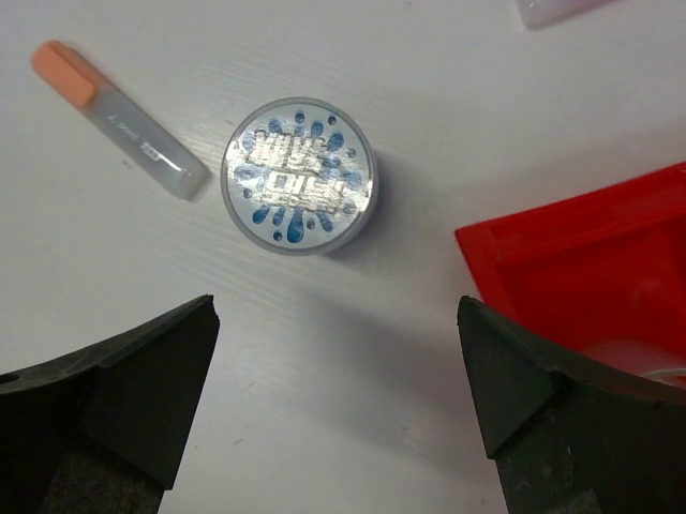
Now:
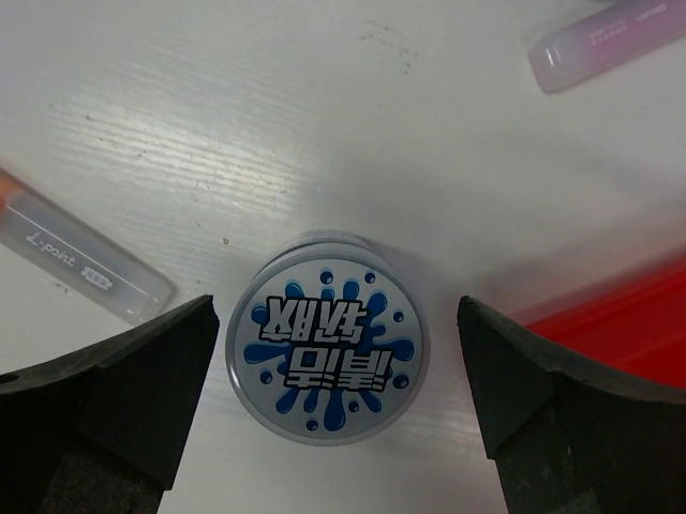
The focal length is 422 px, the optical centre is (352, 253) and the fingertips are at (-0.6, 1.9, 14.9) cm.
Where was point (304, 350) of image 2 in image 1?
[278, 174]
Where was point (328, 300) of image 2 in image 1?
[299, 135]
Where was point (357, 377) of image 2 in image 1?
[315, 200]
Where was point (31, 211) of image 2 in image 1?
[113, 100]
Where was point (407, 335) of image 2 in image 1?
[359, 170]
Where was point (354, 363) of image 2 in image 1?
[314, 187]
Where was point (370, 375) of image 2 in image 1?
[325, 200]
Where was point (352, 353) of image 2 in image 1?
[313, 180]
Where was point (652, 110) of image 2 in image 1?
[630, 47]
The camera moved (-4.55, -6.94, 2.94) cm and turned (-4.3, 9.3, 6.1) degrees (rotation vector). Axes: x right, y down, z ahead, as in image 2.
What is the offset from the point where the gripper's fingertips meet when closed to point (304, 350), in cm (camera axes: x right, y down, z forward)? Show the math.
Same point in image 1: (278, 174)
Lens distortion: small
Corrected for the turn = (278, 174) rotated by (4.3, -9.3, -6.1) degrees = (192, 149)
Parallax in y = 149 - 350 = -201 px
Pixels from centre = 149 - 253 = -104 px
Depth = (focal length * move down - pixels from centre * move ahead) / parallax = (422 * (-6.94) - (-104) * 2.94) / (-201) = (-2928.68 - (-305.76)) / (-201) = -2622.92 / (-201) = 13.0 cm
Right of the camera = (x - centre x) * depth / focal length = (304 - 352) * 13.0 / 422 = -1.5 cm
Down from the camera = (y - centre y) * depth / focal length = (350 - 253) * 13.0 / 422 = 3.0 cm
From the fingertips = (right, down, depth) - fingertips = (-1.5, 3.0, 13.0) - (-0.6, 1.9, 14.9) = (-0.9, 1.1, -1.9) cm
Between the fingers? yes
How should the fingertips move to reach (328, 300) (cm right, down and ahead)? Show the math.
Same point in image 1: (299, 135)
Lens distortion: small
Corrected for the turn = (299, 135) rotated by (4.3, -9.3, -6.1) degrees = (210, 105)
Parallax in y = 105 - 300 = -195 px
Pixels from centre = 105 - 253 = -148 px
Depth = (focal length * move down - pixels from centre * move ahead) / parallax = (422 * (-6.94) - (-148) * 2.94) / (-195) = (-2928.68 - (-435.12)) / (-195) = -2493.56 / (-195) = 12.8 cm
Right of the camera = (x - centre x) * depth / focal length = (328 - 352) * 12.8 / 422 = -0.7 cm
Down from the camera = (y - centre y) * depth / focal length = (300 - 253) * 12.8 / 422 = 1.4 cm
From the fingertips = (right, down, depth) - fingertips = (-0.7, 1.4, 12.8) - (-0.6, 1.9, 14.9) = (-0.1, -0.5, -2.1) cm
Between the fingers? no
